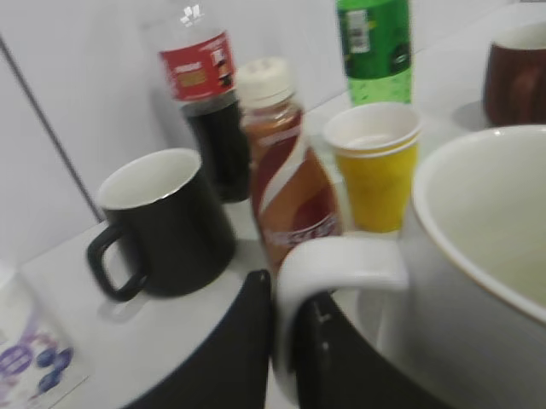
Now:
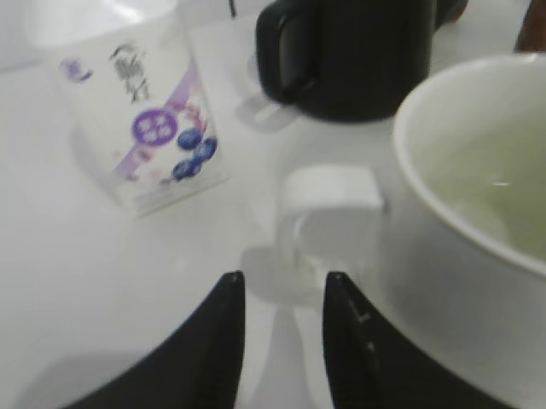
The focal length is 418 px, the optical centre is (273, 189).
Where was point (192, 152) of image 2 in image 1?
[51, 367]
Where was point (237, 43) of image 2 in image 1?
hidden
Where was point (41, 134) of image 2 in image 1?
out of view
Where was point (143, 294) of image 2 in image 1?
out of view
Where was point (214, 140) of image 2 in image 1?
[69, 350]
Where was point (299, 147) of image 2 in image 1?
[148, 328]
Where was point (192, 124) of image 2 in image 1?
[45, 347]
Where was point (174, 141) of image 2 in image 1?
[33, 363]
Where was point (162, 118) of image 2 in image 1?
[19, 351]
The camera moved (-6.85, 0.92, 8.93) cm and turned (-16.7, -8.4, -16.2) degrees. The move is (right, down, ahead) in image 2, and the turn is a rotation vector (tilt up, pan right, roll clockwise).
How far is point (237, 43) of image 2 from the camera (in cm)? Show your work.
In image 1: hidden, so can't triangulate
Estimated depth ≈ 32.3 cm
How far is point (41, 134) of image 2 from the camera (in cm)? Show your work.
In image 1: out of view, so can't triangulate
Estimated depth ≈ 26.6 cm
